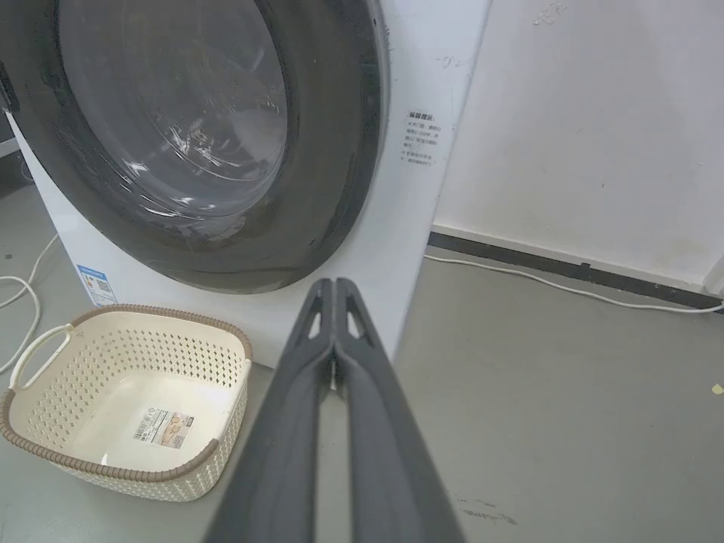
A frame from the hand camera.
**From the camera's point of view, is point x=47, y=233 more than 2 m away?**
no

**So how far away from us is point x=652, y=275 in this picture? No need to be exact.**
~0.91 m

**camera to point x=674, y=429 distance pls
No need to be exact.**
~0.68 m

**Estimate depth: point x=432, y=164. No need to be exact.**
~0.35 m

**Is point x=427, y=363 more distant from the camera than 0.3 m?**
yes

**distance from camera to point x=345, y=204? No need to be exact.**
~0.34 m

